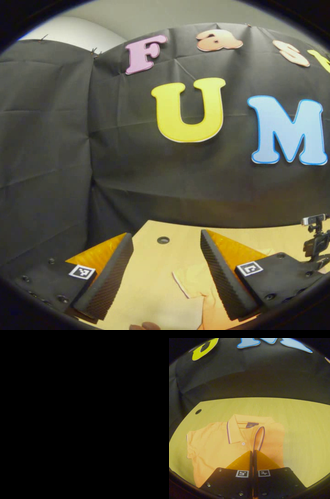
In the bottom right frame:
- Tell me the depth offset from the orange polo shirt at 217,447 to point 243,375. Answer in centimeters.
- 11.8 cm
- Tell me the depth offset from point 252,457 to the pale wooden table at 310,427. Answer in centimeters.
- 8.5 cm
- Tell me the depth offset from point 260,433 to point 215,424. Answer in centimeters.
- 5.6 cm
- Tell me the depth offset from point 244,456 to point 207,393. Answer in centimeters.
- 33.0 cm
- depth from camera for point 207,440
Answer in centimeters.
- 21.3 cm
